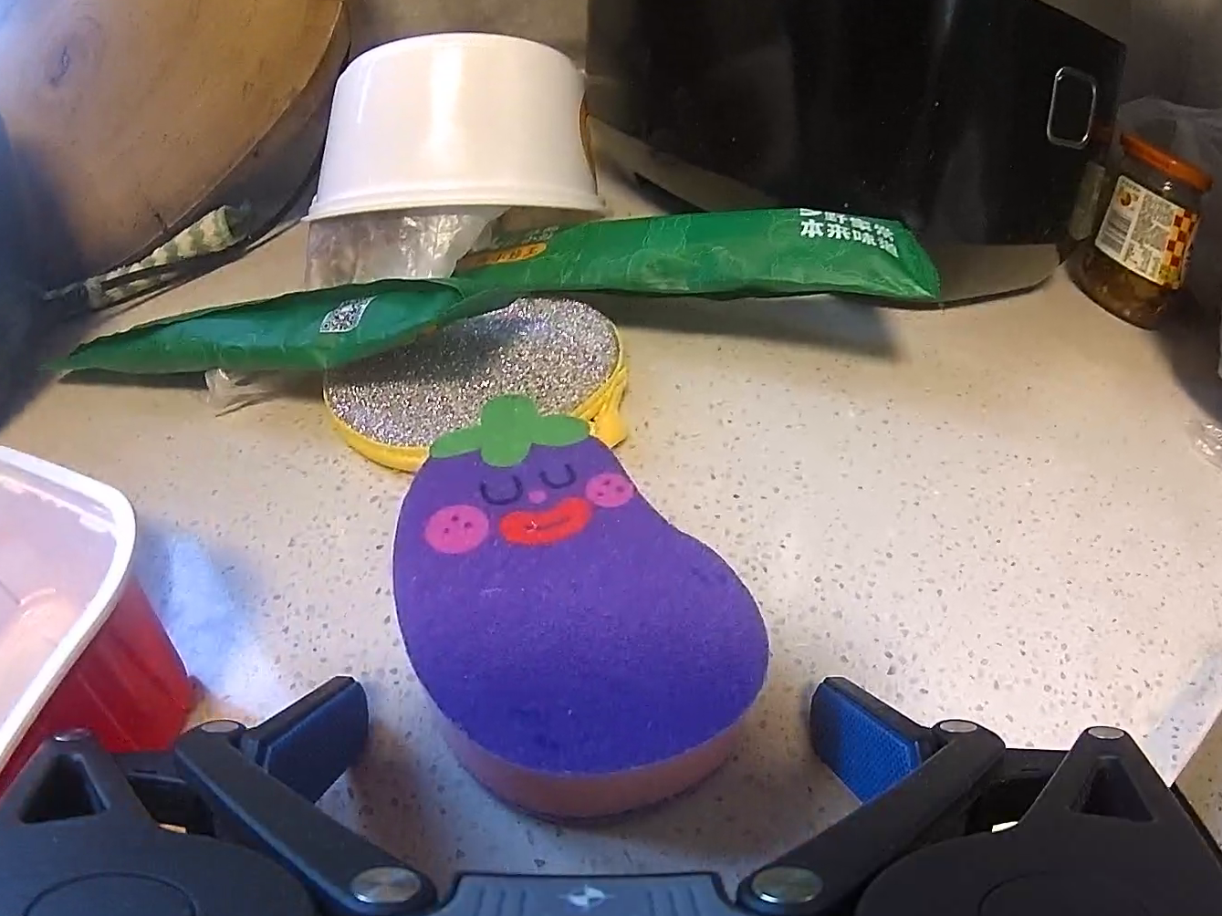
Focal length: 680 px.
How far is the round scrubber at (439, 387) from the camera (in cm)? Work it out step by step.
Physical span ≈ 10.8 cm
Edge pixels: (326, 402), (624, 364)
Span in the image = sqrt((624 - 326)^2 + (402 - 364)^2) = 300 px
Distance = focal length * physical span / span in the image = 680 * 10.8 / 300 = 24.5 cm
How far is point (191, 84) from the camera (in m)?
0.290
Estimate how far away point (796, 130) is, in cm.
26.4
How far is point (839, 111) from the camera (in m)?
0.245
